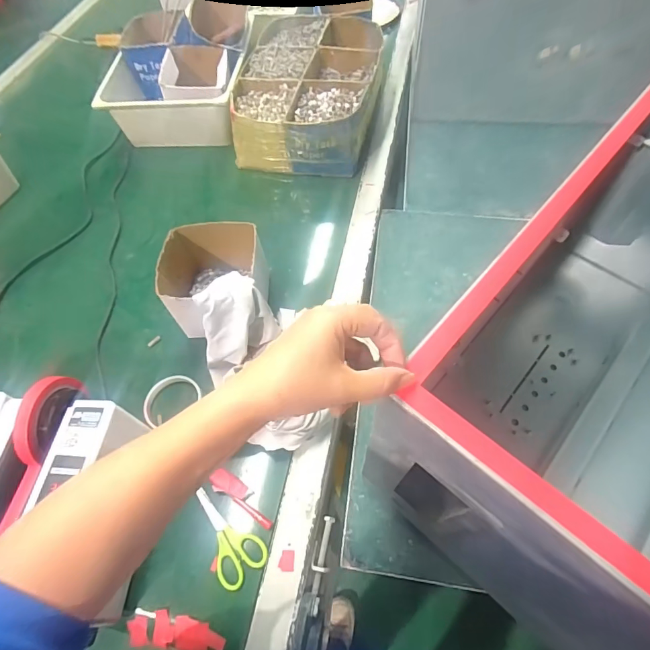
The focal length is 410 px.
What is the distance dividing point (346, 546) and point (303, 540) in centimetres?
5.2

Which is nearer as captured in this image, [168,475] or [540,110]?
[168,475]

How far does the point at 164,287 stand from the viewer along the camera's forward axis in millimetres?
605

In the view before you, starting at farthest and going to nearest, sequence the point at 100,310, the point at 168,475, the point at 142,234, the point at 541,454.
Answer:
the point at 142,234
the point at 100,310
the point at 541,454
the point at 168,475

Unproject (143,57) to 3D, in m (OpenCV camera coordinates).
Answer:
(-0.402, -0.593, 0.892)

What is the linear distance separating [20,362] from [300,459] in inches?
18.45

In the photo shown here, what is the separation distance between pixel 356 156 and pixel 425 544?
0.680 metres

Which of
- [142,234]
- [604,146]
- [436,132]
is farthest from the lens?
[436,132]

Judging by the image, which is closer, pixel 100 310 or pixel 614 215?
pixel 614 215

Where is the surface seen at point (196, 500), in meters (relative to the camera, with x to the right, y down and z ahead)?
(-0.167, 0.228, 0.527)

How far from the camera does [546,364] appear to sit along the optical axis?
60.4cm

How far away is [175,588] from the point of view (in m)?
0.478

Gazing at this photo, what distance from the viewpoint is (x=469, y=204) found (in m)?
0.781

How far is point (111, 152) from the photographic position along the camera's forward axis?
915mm

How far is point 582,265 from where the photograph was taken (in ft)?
2.280

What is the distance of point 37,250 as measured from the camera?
0.778 meters

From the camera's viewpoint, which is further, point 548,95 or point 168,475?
point 548,95

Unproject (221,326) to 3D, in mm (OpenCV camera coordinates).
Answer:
(-143, 1, 557)

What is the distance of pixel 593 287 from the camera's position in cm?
67.0

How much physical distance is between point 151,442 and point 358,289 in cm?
48.6

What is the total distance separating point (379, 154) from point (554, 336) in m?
0.492

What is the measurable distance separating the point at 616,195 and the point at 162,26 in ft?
3.373

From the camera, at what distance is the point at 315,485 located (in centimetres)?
52.2
